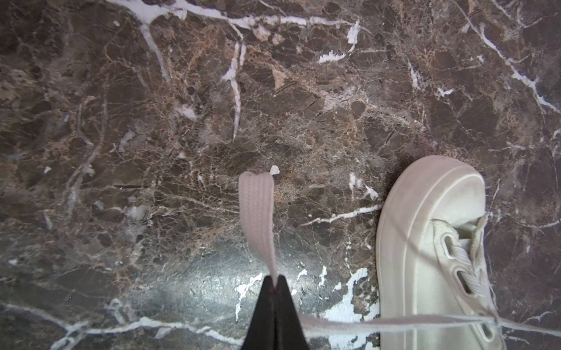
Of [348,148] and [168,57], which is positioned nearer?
[168,57]

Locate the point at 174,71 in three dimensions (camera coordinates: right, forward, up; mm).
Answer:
(-73, 147, 72)

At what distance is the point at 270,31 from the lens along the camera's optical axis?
0.164 metres

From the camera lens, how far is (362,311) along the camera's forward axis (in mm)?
225

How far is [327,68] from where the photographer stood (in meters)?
0.182

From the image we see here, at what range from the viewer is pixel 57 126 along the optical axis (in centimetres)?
13.0

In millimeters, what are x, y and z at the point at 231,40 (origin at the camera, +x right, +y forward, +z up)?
(-32, 156, 100)

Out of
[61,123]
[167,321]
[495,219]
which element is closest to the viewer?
[61,123]

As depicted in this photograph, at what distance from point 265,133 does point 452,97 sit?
23.3cm

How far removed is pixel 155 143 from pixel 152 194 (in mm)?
36

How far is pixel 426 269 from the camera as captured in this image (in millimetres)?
189

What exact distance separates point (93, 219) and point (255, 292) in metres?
0.141

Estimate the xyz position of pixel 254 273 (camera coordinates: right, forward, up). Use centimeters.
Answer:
(-1.7, 18.2, -8.6)

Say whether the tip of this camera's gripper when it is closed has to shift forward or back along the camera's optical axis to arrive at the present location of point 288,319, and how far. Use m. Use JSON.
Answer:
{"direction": "back", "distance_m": 0.027}

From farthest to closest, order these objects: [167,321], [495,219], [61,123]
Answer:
1. [495,219]
2. [167,321]
3. [61,123]

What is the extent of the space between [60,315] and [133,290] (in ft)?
0.156

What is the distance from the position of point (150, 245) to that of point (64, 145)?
0.283 feet

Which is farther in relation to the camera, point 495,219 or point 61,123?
point 495,219

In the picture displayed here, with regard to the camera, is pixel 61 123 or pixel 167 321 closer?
pixel 61 123

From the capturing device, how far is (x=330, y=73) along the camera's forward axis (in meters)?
0.183

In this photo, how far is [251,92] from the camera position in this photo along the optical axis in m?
0.164

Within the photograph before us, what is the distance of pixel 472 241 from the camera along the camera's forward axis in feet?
0.620

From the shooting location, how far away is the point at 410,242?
0.613ft

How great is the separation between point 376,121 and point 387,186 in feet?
0.224

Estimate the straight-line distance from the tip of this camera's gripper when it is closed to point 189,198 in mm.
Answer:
98

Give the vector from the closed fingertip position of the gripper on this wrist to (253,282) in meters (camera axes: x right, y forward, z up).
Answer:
(-0.017, 0.088, -0.043)

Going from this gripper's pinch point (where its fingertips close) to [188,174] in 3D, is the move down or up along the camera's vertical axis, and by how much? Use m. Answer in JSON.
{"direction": "up", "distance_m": 0.051}
